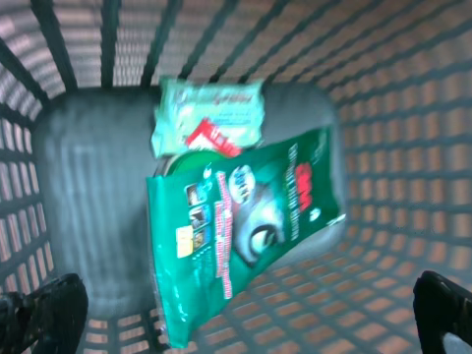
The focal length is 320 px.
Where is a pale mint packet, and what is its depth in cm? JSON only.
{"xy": [209, 109], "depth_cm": 33.2}
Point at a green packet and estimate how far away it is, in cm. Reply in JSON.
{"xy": [242, 236], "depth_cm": 28.8}
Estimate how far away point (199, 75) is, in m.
0.316
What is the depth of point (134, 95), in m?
0.329
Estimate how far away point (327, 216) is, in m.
0.432
